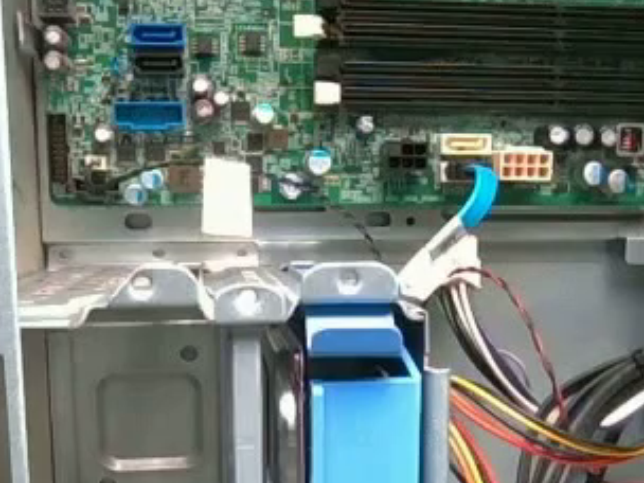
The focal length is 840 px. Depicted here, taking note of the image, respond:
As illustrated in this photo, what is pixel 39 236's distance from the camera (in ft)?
0.917

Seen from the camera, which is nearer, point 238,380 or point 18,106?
point 238,380

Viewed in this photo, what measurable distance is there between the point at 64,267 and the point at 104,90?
0.060 m

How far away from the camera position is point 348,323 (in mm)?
148

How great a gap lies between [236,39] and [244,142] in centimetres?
3.4

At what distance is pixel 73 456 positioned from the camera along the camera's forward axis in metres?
0.296

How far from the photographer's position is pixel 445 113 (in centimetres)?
29.4

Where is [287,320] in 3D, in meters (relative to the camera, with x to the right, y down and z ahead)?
(-0.006, 0.014, 0.150)

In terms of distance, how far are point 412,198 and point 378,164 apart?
0.017 metres

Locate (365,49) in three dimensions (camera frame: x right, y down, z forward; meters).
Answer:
(0.014, -0.063, 0.286)

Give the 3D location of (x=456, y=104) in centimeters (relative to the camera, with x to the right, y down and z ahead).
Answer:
(4.6, -4.6, 29.2)

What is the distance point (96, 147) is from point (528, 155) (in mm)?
145

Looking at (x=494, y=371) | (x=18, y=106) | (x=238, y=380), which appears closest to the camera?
(x=238, y=380)

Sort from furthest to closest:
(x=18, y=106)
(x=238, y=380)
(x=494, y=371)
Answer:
(x=494, y=371) → (x=18, y=106) → (x=238, y=380)

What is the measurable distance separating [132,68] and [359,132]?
0.077 m

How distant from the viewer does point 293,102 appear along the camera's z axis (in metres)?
0.287

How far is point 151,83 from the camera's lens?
0.919 ft

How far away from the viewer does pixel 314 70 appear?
282mm

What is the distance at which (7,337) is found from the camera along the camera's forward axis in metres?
0.134

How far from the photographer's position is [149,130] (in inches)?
10.96

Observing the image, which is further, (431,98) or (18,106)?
(431,98)
